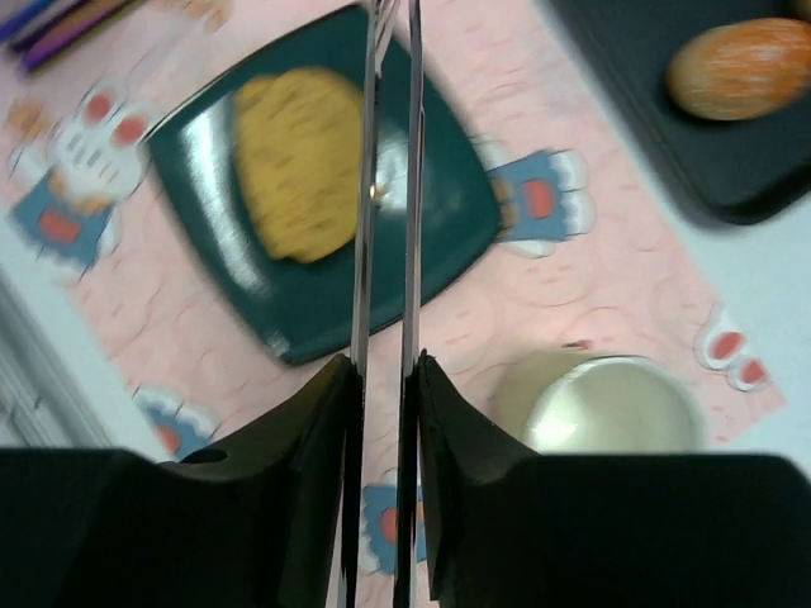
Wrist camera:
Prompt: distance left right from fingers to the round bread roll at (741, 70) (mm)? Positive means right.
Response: +198

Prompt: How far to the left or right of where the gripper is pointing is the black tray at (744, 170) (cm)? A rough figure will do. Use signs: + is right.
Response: +23

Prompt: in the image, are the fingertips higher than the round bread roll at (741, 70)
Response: no

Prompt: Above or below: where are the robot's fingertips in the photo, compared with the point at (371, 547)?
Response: above

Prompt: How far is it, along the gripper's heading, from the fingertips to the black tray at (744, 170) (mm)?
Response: 197

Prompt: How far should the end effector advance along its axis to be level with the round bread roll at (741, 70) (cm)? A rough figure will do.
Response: 21

